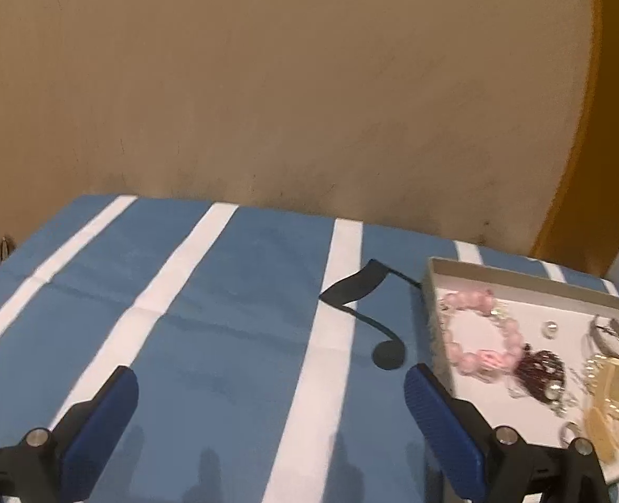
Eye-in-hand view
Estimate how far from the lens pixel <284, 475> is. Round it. ~13 cm.
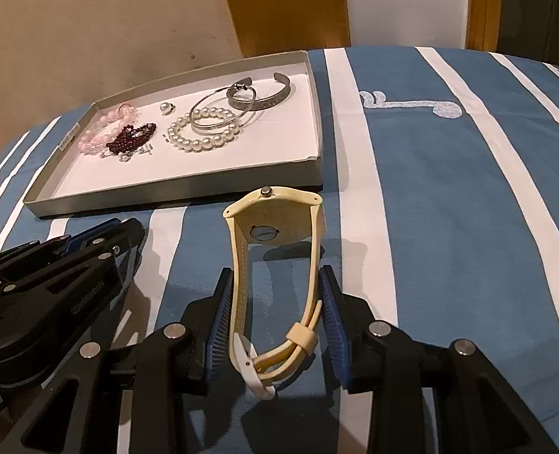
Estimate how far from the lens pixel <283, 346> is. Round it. ~10 cm.
